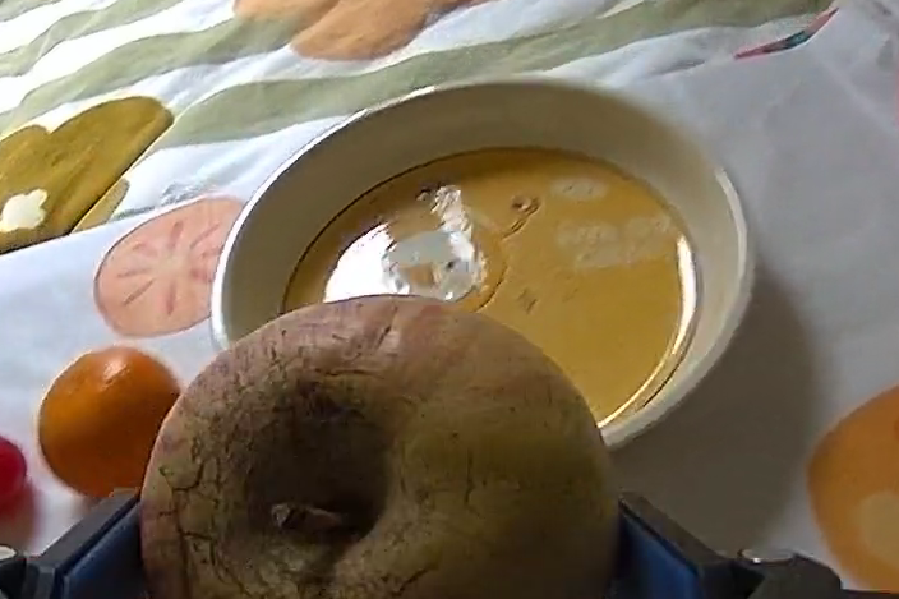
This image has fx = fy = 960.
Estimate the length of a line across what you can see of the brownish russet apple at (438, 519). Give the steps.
Actual size ≈ 6.2 cm
Endpoints: (141, 542), (617, 506)
Size in the image = sqrt((617 - 141)^2 + (542 - 506)^2) = 477 px
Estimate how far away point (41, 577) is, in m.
0.10
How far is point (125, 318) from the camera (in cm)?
41.1
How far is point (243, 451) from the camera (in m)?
0.12
